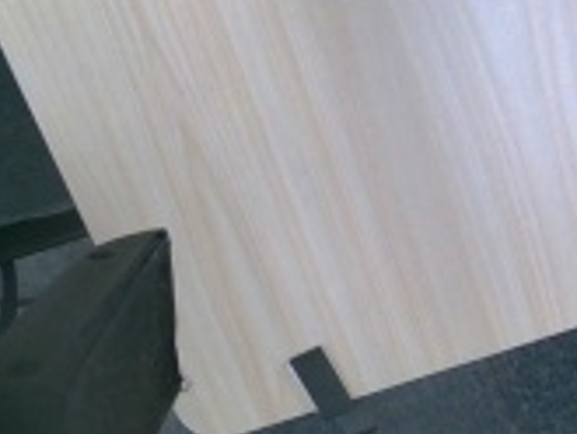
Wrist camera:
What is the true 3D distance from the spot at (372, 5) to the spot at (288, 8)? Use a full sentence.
Measured point to point, the spot at (372, 5) and the spot at (288, 8) are 4.1 centimeters apart.
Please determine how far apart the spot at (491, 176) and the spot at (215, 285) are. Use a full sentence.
A straight line from the spot at (491, 176) to the spot at (215, 285) would be 16.2 centimeters long.
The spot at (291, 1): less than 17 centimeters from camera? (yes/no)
no
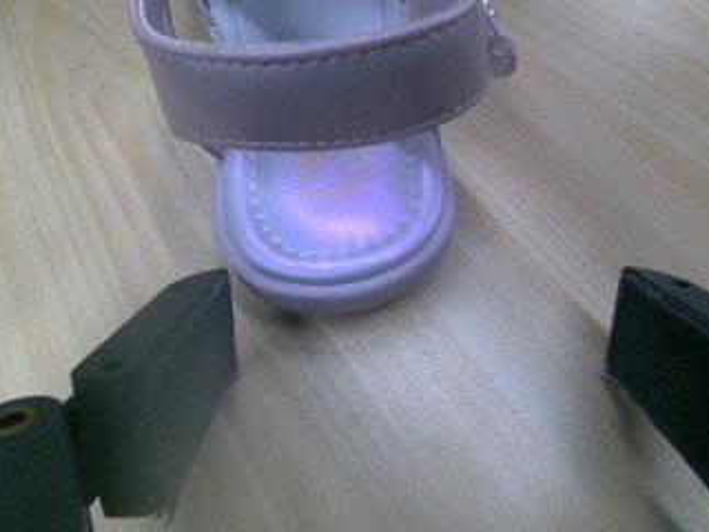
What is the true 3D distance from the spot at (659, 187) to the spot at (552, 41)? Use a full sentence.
Measured point to point, the spot at (659, 187) and the spot at (552, 41) are 6.2 centimeters apart.
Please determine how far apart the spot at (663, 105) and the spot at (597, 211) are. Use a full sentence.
A straight line from the spot at (663, 105) to the spot at (597, 211) would be 4.6 centimeters long.
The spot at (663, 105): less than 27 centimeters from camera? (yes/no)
yes
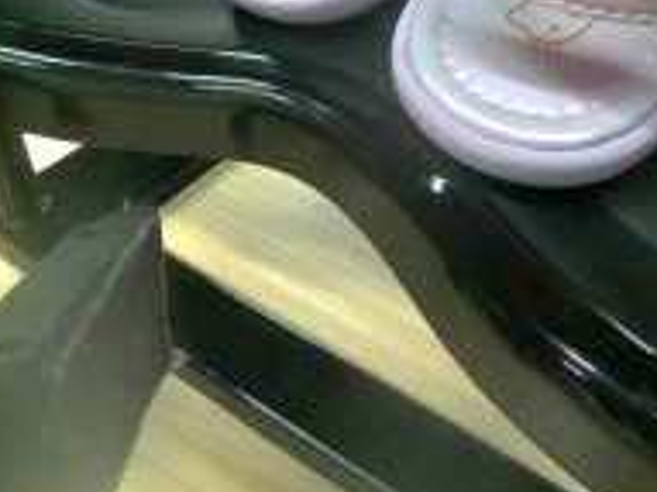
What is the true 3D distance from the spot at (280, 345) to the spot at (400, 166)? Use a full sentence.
Measured point to point, the spot at (280, 345) and the spot at (400, 166) are 10.3 centimeters apart.
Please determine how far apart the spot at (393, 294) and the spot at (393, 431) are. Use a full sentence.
A straight line from the spot at (393, 294) to the spot at (393, 431) would be 5.8 centimeters long.
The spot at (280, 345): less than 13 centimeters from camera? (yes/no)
no
